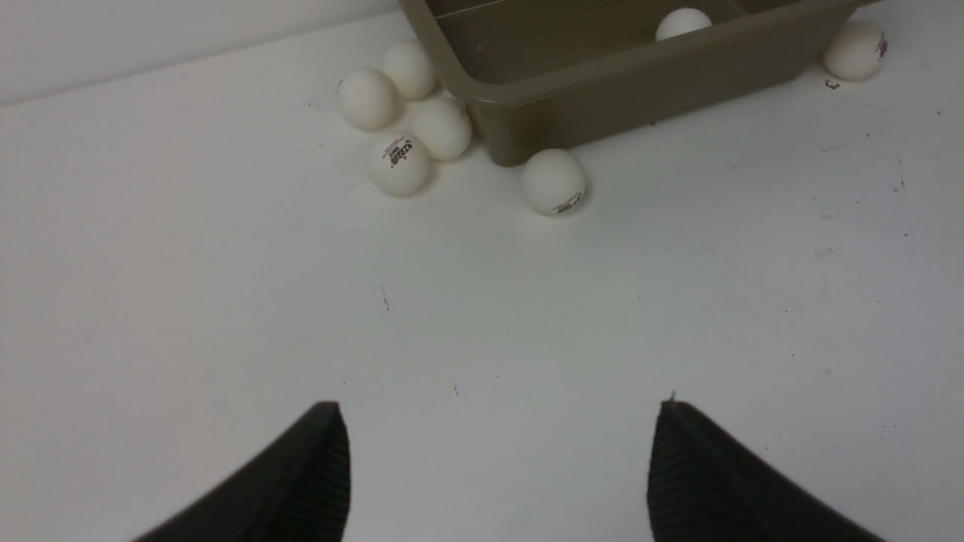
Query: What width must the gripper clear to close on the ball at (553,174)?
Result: About 39 millimeters across.
